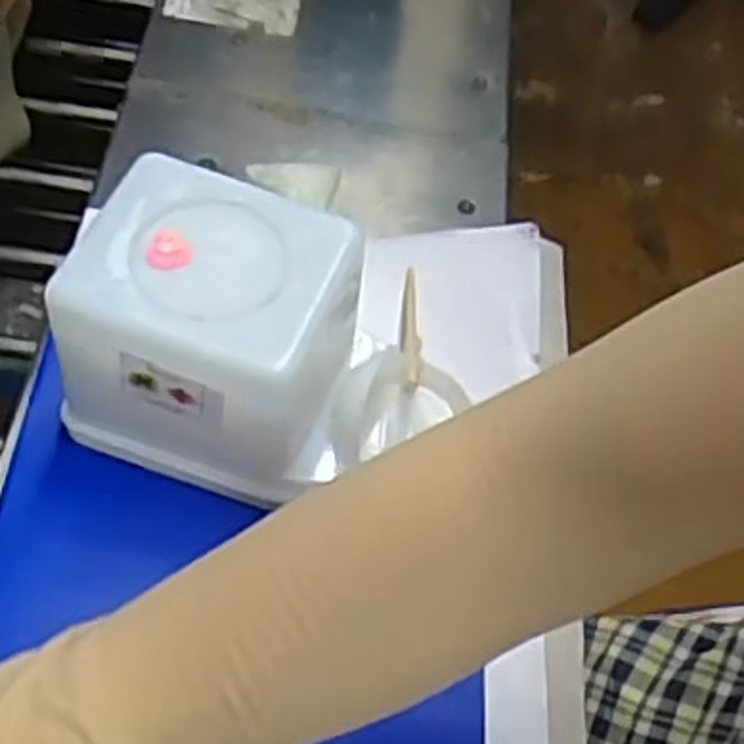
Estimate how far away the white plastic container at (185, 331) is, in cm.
48.6
